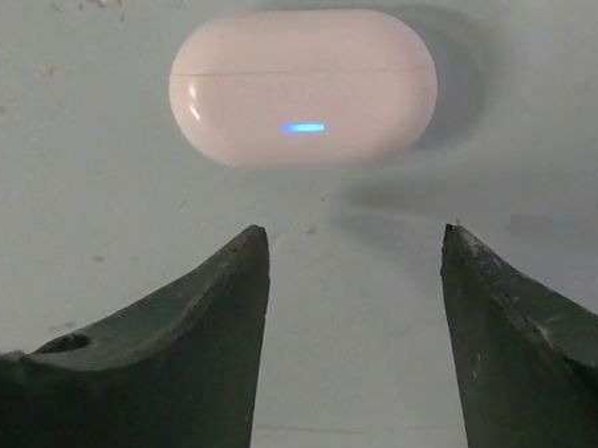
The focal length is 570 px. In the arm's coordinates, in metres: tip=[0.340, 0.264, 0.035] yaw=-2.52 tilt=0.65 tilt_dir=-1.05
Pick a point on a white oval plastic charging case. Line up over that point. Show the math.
White oval plastic charging case: at (302, 86)
Spot straight below the gripper: (349, 213)
Error right in the picture: about -0.013 m
Error up in the picture: about 0.039 m
Picture right, in the arm's axes = (cos(yaw), sin(yaw)) = (cos(-2.52), sin(-2.52)) = (-0.813, -0.582)
Picture up, in the arm's axes = (-sin(yaw), cos(yaw)) = (0.582, -0.813)
Move = error right * picture right + error up * picture up = -0.013 * (-0.813, -0.582) + 0.039 * (0.582, -0.813) = (0.033, -0.024) m
New position = tip + move = (0.340, 0.264) + (0.033, -0.024) = (0.373, 0.240) m
Length of the move = sqrt(0.033^2 + (-0.024)^2) = 0.041 m
Already lined up (within 0.02 m)? 0.041 >= 0.02, so no
